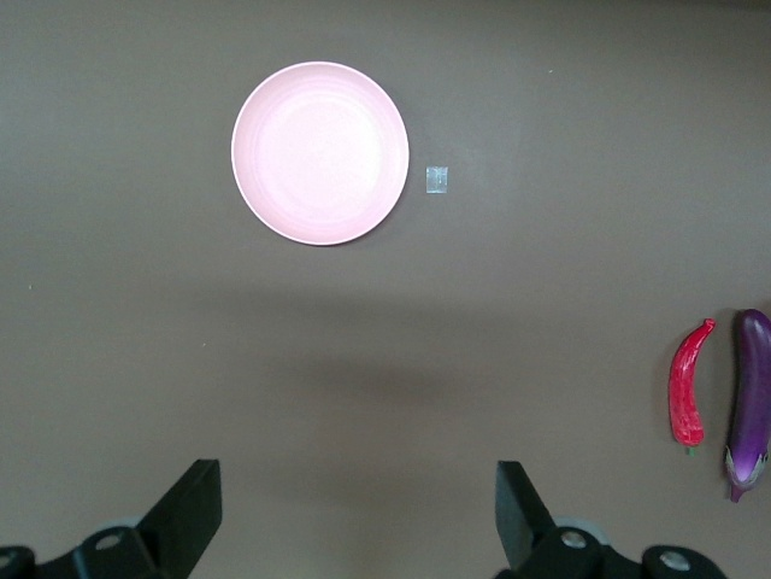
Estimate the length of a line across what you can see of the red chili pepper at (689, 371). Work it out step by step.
Real size ≈ 14.4 cm
Edge pixels: (682, 444), (694, 330)
Size in pixels = sqrt((694 - 682)^2 + (444 - 330)^2) = 115 px
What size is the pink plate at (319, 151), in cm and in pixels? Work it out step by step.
Real size ≈ 19.8 cm
Edge pixels: (319, 62), (319, 244)
Size in pixels = 244 - 62 = 182 px
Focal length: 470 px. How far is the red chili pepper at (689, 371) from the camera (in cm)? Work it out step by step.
Distance = focal length * real size / size in pixels = 470 * 14.4 / 115 = 58.9 cm
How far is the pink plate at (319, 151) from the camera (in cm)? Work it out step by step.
Distance = focal length * real size / size in pixels = 470 * 19.8 / 182 = 51.1 cm
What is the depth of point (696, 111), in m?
0.530
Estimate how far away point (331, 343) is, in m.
0.578
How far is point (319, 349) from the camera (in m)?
0.579
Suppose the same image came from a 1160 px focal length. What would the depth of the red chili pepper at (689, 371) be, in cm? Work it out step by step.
Distance = focal length * real size / size in pixels = 1160 * 14.4 / 115 = 145.3 cm
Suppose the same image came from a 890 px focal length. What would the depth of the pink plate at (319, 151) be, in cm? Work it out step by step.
Distance = focal length * real size / size in pixels = 890 * 19.8 / 182 = 96.8 cm
